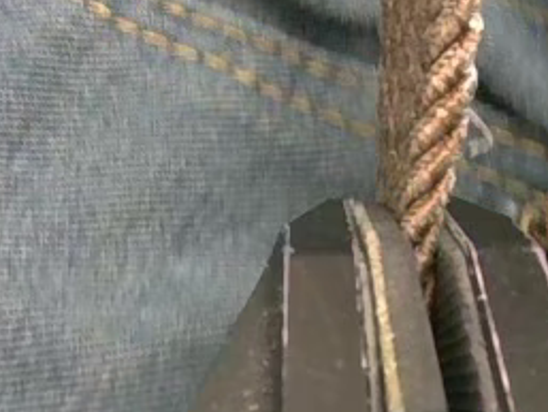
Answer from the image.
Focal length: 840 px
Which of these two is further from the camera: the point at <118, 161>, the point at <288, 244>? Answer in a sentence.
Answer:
Seen from the camera, of the point at <118, 161> and the point at <288, 244> the further one is the point at <118, 161>.
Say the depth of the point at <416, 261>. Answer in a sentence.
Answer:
The point at <416, 261> has a depth from the camera of 7.4 cm.
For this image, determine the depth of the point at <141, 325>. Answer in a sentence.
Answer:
Looking through the camera, the point at <141, 325> is about 10.7 cm away.
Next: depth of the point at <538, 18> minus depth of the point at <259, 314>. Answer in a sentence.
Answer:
Relative to the point at <259, 314>, the point at <538, 18> is further back by 4.9 cm.
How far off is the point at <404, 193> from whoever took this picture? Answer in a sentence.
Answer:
The z-distance from the camera to the point at <404, 193> is 7.8 cm.
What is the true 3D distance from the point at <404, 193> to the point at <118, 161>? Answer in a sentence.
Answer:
A string stretched from the point at <404, 193> to the point at <118, 161> would measure 5.0 cm.
